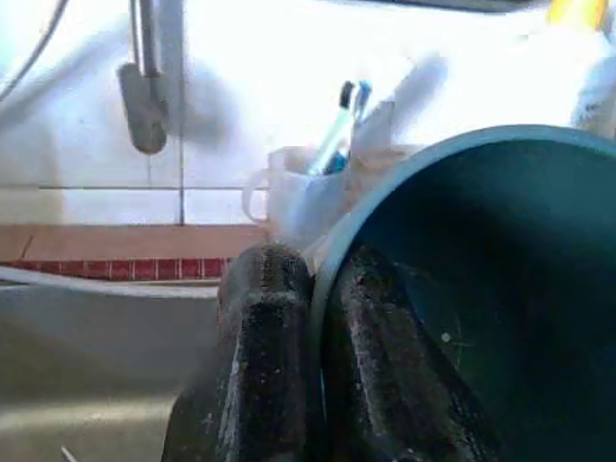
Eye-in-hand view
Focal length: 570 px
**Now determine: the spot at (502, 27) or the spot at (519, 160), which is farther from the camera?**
spot at (502, 27)

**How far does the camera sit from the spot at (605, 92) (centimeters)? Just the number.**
44.9

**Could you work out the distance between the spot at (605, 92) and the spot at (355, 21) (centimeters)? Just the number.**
20.1

